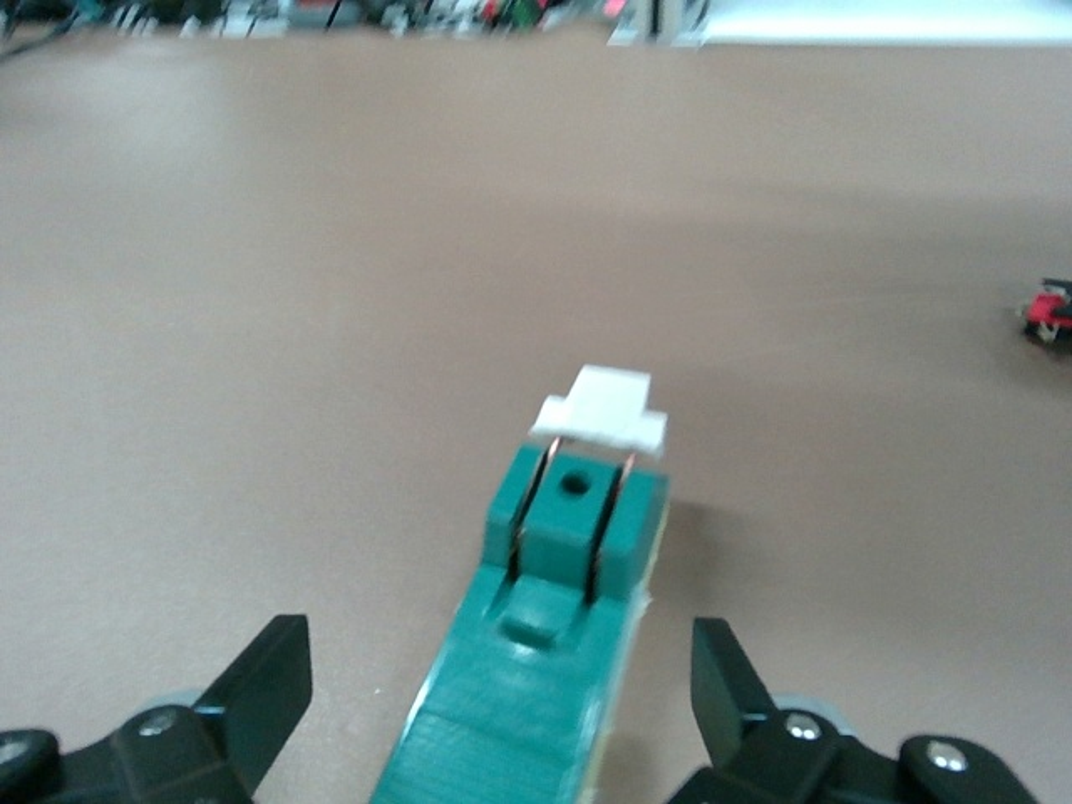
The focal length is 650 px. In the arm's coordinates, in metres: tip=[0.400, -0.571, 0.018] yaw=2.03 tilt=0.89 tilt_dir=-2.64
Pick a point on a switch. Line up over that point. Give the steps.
Switch: at (536, 670)
Spot straight below the gripper: (500, 654)
Error right in the picture ≈ 0.009 m
Error up in the picture ≈ -0.006 m
Picture right, in the arm's axes = (cos(yaw), sin(yaw)) = (cos(2.03), sin(2.03)) = (-0.443, 0.896)
Picture up, in the arm's axes = (-sin(yaw), cos(yaw)) = (-0.896, -0.443)
Move = error right × picture right + error up × picture up = 0.009 × (-0.443, 0.896) + (-0.006) × (-0.896, -0.443) = (0.001, 0.011) m
Goal = tip + move = (0.400, -0.571) + (0.001, 0.011) = (0.401, -0.560) m
Length of the move = √(0.001² + 0.011²) = 0.011 m
Lined up to begin with (within 0.02 m)? 0.011 < 0.02, so yes
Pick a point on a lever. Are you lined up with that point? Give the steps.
Lever: at (600, 411)
Spot straight below the gripper: (500, 654)
Error right in the picture ≈ 0.031 m
Error up in the picture ≈ 0.071 m
Picture right, in the arm's axes = (cos(yaw), sin(yaw)) = (cos(2.03), sin(2.03)) = (-0.443, 0.896)
Picture up, in the arm's axes = (-sin(yaw), cos(yaw)) = (-0.896, -0.443)
Move = error right × picture right + error up × picture up = 0.031 × (-0.443, 0.896) + 0.071 × (-0.896, -0.443) = (-0.077, -0.004) m
Goal = tip + move = (0.400, -0.571) + (-0.077, -0.004) = (0.323, -0.575) m
Length of the move = √((-0.077)² + (-0.004)²) = 0.077 m
Lined up (within 0.02 m)? 0.077 ≥ 0.02, so no
